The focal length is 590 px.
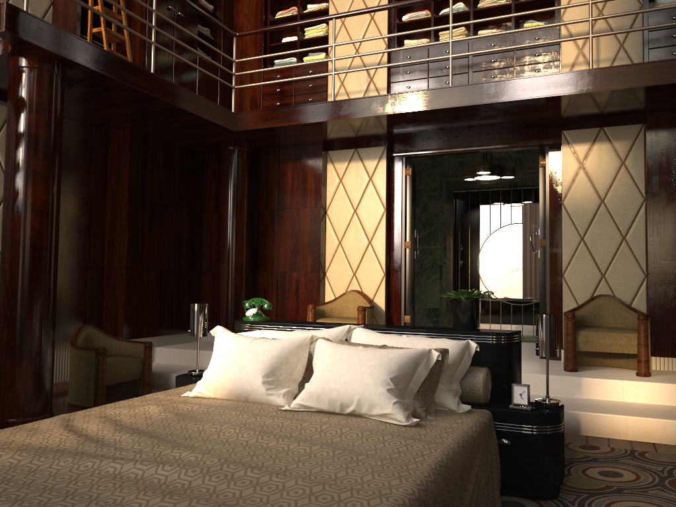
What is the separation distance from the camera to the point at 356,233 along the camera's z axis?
17.8 ft

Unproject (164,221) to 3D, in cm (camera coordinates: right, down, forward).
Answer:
(-162, -30, 548)

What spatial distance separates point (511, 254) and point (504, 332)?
4153 millimetres

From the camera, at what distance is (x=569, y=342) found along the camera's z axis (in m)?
4.17

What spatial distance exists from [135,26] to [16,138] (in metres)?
2.08

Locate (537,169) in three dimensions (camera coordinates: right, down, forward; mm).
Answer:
(2162, -911, 6338)

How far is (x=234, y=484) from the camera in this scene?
1.43 m

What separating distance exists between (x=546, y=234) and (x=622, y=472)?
2.47 metres

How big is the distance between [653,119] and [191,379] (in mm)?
3800

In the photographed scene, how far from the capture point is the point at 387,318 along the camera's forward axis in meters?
5.32

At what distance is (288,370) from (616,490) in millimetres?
1509

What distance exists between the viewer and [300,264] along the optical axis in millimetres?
5530

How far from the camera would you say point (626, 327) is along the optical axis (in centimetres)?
431

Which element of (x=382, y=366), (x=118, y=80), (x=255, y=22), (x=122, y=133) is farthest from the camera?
(x=255, y=22)

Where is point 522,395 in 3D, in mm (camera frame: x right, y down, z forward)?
(770, 591, 2443)

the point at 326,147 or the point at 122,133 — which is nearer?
the point at 122,133

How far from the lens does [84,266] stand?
4906 mm

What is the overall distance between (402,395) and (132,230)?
3629mm

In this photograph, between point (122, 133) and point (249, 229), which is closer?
point (122, 133)

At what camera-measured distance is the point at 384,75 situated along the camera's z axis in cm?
540

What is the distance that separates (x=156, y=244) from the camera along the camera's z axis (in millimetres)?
5371

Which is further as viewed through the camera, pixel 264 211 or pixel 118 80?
pixel 264 211

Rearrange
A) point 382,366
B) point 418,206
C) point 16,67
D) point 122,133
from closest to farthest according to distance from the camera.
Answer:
point 382,366, point 16,67, point 122,133, point 418,206
